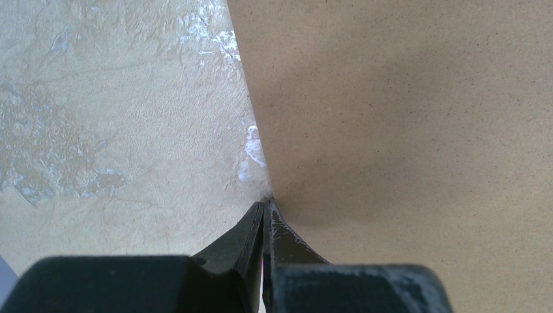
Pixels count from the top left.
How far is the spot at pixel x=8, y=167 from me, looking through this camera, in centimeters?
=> Approximately 16.0 cm
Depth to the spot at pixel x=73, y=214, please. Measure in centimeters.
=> Approximately 16.7 cm
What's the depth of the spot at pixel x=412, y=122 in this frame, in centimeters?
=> Approximately 12.0 cm
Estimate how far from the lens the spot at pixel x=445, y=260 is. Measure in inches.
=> Approximately 5.6 in
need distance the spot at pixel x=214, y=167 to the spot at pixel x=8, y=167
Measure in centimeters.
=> Approximately 12.4 cm
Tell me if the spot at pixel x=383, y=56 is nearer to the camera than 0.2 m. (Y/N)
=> Y
